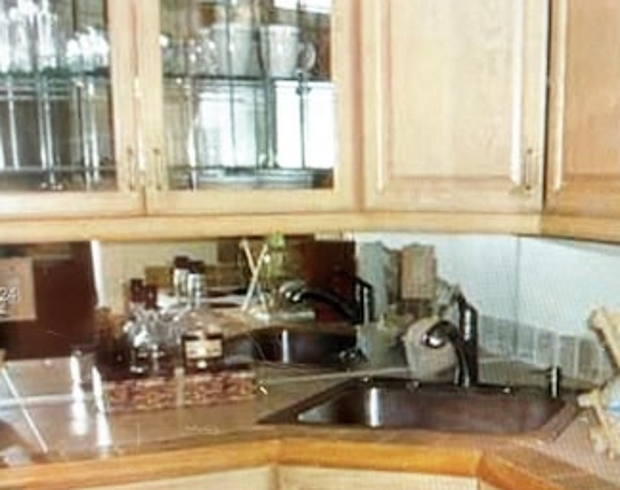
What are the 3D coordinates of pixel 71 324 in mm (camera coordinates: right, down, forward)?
(-465, 159, 1691)

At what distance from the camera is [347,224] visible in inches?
64.7

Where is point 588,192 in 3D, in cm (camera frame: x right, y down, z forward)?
(48, -9, 140)

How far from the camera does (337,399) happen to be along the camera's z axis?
167 cm

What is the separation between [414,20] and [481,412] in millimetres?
780

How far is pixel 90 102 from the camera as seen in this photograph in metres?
1.55

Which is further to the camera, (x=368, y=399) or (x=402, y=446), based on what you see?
(x=368, y=399)

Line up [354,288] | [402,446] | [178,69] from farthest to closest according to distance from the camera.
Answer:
[354,288] > [178,69] > [402,446]

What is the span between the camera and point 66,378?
1.68m

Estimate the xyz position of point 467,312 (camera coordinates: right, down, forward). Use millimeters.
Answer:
(338, 145, 1759)

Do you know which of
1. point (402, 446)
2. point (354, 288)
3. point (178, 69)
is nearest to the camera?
point (402, 446)

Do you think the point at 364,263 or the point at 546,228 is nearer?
the point at 546,228

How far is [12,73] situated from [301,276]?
0.70 meters

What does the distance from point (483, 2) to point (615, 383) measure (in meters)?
0.72

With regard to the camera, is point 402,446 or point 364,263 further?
point 364,263

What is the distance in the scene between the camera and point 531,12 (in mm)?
1495

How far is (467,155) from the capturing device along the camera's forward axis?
1.57m

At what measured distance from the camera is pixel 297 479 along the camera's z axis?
1387mm

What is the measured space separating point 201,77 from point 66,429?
686mm

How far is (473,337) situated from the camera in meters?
1.74

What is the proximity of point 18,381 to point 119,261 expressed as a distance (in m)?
0.30

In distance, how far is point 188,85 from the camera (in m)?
1.60

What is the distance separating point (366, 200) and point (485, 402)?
48cm
